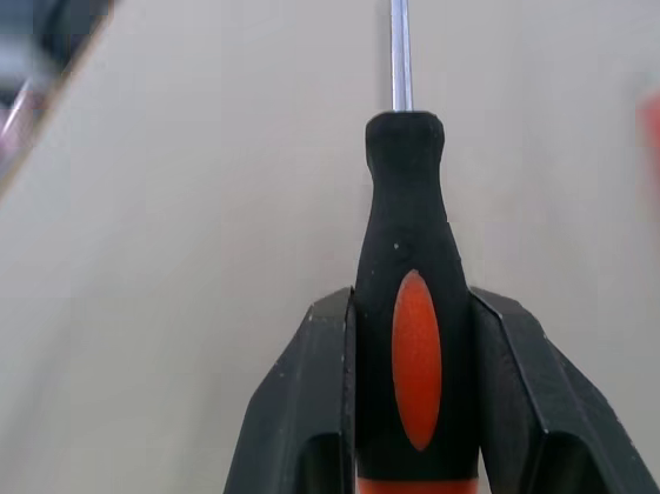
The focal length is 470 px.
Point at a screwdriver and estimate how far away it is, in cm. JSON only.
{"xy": [415, 348], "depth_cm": 7.8}
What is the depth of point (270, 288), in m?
0.13
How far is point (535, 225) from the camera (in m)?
0.15
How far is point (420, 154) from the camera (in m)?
0.09
